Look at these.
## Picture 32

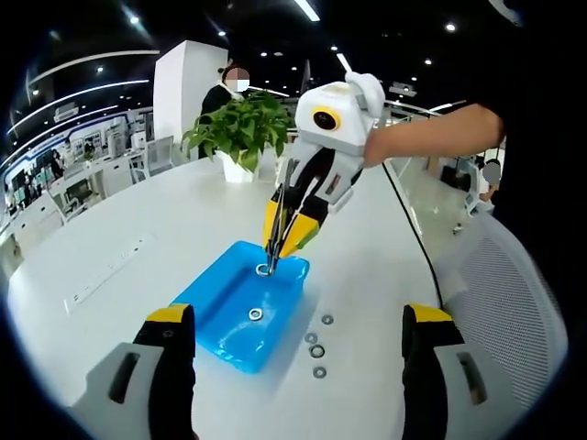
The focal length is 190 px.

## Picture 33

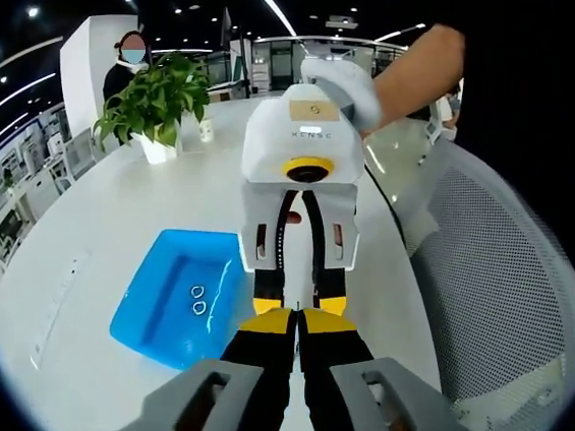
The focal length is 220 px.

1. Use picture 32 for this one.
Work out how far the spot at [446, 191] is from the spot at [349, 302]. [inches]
183.2 inches
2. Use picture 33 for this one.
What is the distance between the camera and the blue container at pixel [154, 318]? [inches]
8.2 inches
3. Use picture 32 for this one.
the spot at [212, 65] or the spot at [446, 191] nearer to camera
the spot at [212, 65]
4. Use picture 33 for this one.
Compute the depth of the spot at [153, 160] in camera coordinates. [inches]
23.3 inches
